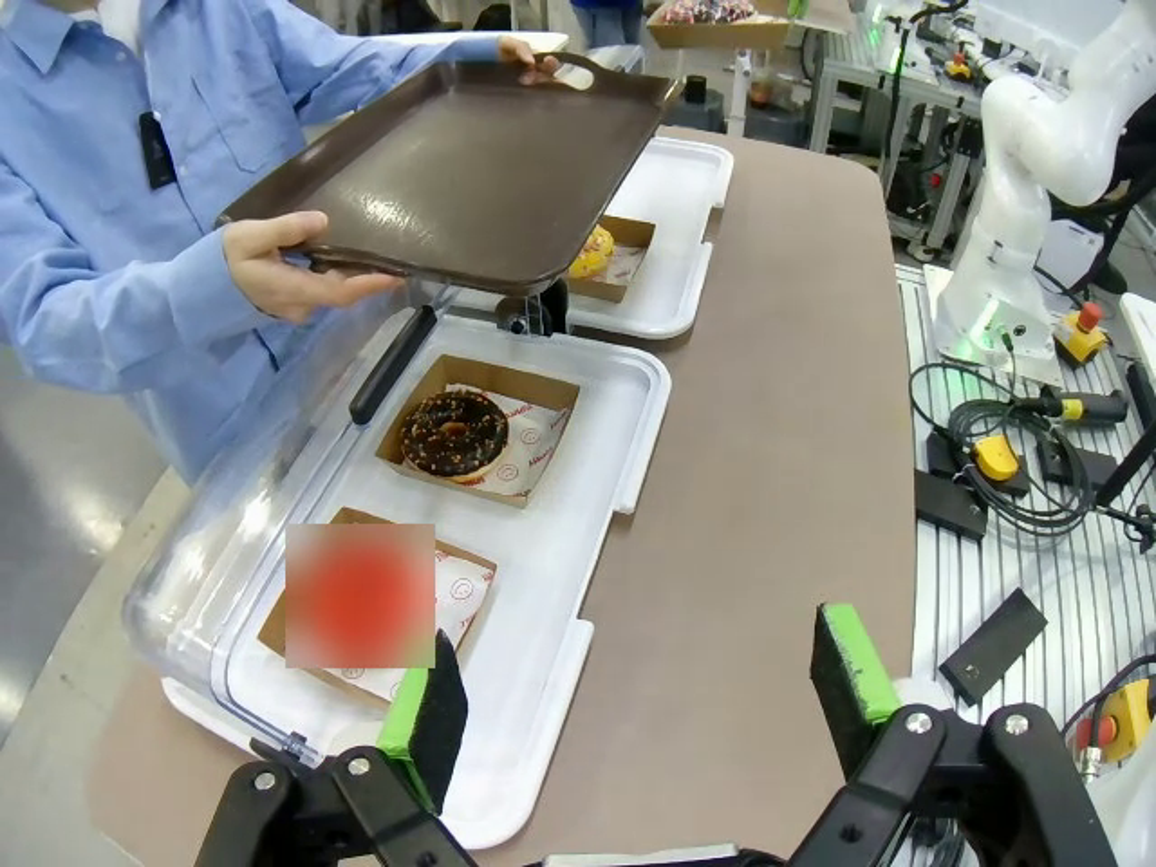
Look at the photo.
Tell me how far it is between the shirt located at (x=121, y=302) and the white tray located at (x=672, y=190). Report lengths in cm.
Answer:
Approx. 69.6 cm.
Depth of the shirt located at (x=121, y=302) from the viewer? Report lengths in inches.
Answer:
Approx. 14.7 in.
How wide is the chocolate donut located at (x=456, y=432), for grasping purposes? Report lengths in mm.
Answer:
Approx. 91 mm.
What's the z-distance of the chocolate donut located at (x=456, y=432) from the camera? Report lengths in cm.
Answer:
Approx. 54.5 cm.
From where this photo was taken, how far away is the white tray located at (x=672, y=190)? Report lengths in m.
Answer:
Approx. 0.845 m.
